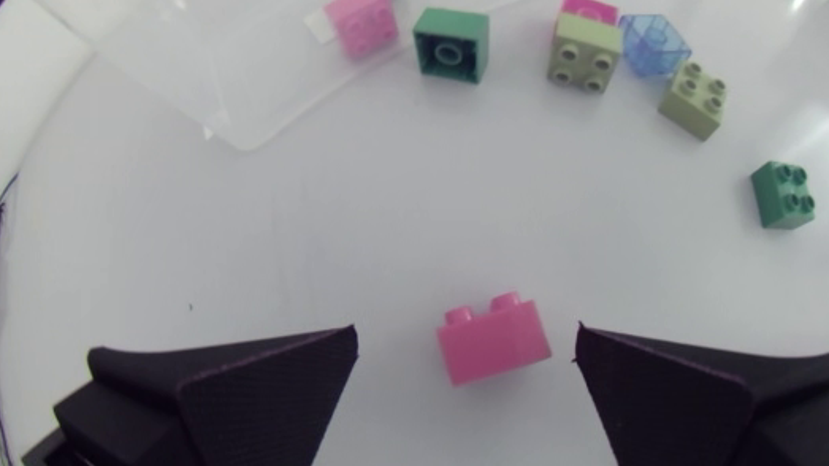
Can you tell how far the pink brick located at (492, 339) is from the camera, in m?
The camera is separated from the pink brick located at (492, 339) by 0.105 m.
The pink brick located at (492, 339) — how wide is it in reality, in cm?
The estimated width of the pink brick located at (492, 339) is 1.9 cm.
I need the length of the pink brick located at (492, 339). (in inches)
The real-world length of the pink brick located at (492, 339) comes to approximately 1.3 in.
